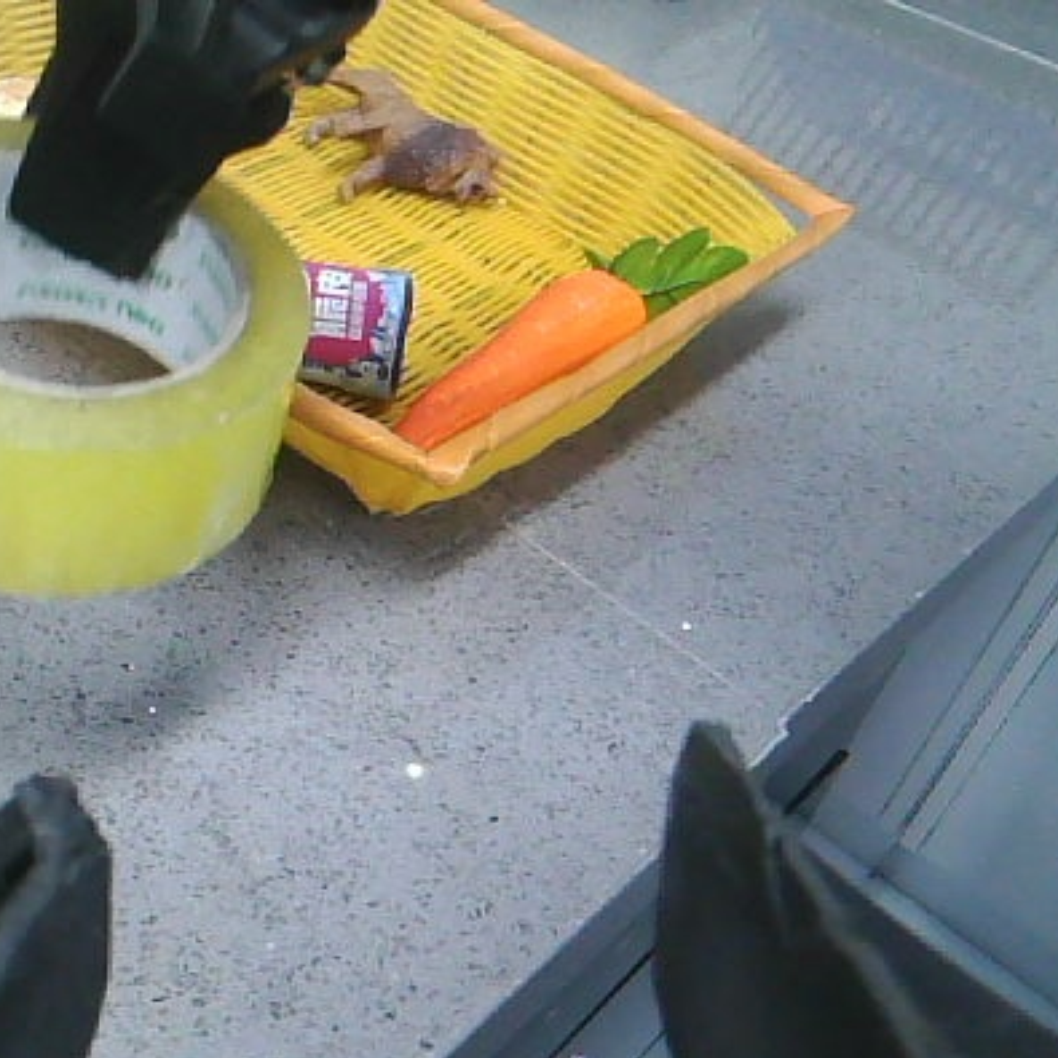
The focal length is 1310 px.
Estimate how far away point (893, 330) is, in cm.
61.6
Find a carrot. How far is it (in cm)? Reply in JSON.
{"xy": [526, 354], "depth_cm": 48.4}
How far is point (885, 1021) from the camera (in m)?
0.081
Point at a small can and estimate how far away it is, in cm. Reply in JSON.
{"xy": [354, 325], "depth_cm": 47.2}
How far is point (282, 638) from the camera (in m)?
0.420
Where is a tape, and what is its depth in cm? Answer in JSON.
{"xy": [49, 405], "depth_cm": 26.5}
